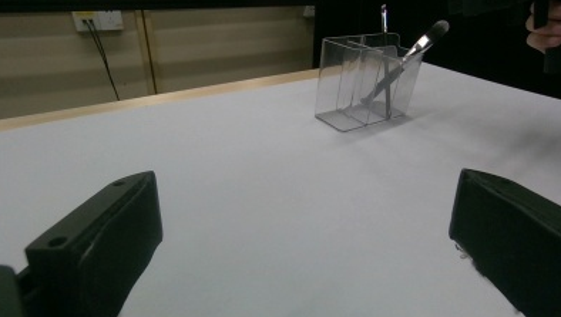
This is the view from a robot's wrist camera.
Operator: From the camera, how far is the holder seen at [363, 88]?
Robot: That's 36.1cm.
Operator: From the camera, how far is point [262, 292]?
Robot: That's 19.0cm.
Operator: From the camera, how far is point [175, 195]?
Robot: That's 26.3cm.
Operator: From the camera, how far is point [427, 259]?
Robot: That's 22.0cm.
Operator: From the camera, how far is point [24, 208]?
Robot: That's 24.0cm.
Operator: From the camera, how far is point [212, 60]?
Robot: That's 159.3cm.
